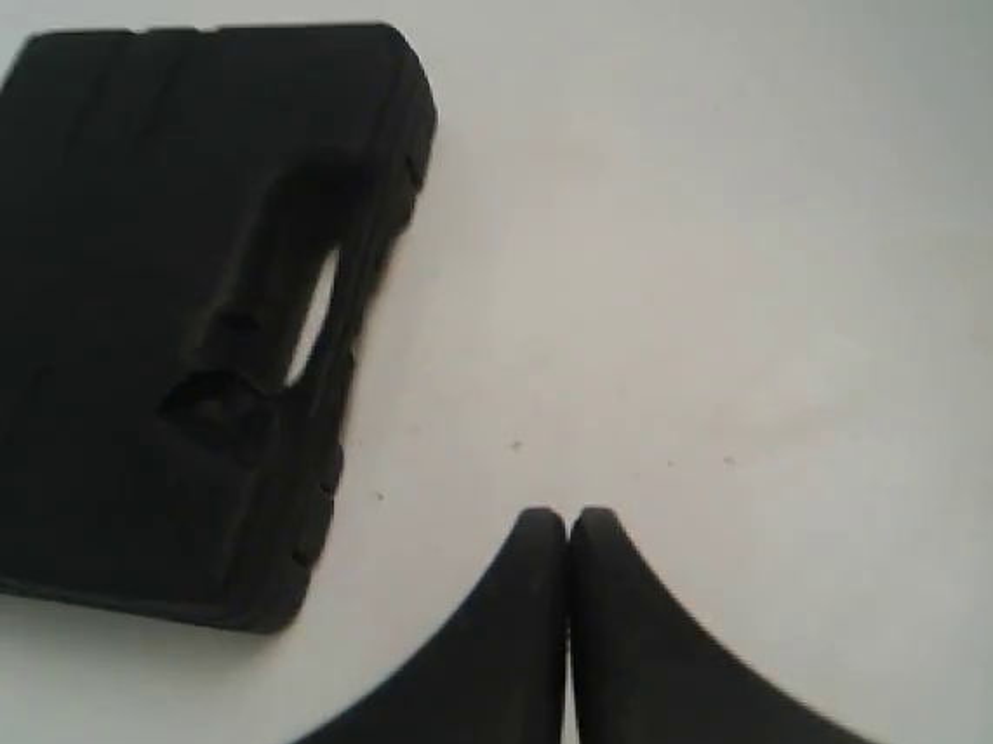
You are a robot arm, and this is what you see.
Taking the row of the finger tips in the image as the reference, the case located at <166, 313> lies above it.
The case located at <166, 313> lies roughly 11.0 inches from the fingertips.
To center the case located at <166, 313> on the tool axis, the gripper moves 6.1 inches left and 0.8 inches down.
